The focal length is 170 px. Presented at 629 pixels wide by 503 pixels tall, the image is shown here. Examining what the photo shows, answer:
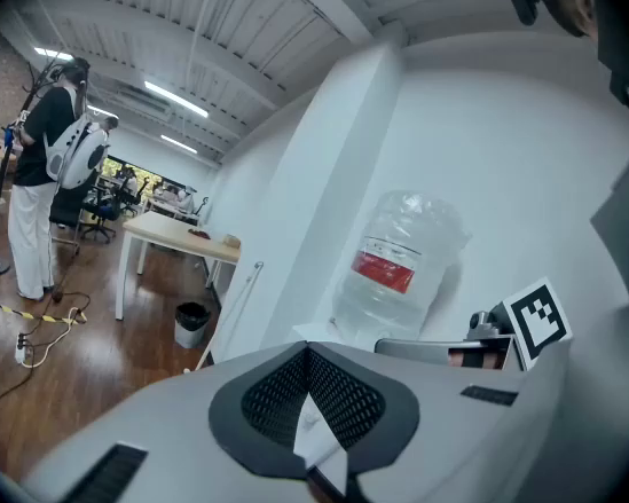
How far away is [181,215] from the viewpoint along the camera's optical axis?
9.535ft

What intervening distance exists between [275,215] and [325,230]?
29.9 cm

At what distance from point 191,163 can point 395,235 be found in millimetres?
6376

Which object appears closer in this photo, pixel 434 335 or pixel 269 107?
pixel 434 335

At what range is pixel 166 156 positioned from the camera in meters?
3.906

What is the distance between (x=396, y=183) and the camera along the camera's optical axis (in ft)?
2.213

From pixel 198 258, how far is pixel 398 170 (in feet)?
11.703

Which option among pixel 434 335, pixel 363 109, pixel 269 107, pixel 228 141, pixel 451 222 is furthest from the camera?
pixel 228 141

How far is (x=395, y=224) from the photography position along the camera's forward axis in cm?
38.9

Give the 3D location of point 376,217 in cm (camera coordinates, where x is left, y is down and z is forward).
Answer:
(-16.9, -9.4, 45.4)

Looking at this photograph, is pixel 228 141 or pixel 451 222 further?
pixel 228 141

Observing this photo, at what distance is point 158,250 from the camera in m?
2.406

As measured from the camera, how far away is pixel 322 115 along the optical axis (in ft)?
2.735

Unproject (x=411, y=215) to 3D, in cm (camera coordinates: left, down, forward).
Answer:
(-22.8, -8.4, 37.1)

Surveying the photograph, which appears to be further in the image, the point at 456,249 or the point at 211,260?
the point at 211,260

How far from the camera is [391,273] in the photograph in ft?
1.228

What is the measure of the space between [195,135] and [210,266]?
13.110 ft

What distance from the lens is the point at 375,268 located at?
1.319 ft

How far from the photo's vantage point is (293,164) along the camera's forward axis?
34.39 inches

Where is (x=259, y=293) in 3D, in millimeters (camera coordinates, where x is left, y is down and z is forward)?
(252, 194, 758)

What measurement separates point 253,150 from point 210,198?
104.09 inches

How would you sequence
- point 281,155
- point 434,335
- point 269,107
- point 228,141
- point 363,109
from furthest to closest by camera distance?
point 228,141 → point 269,107 → point 281,155 → point 363,109 → point 434,335

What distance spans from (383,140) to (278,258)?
2.613 feet
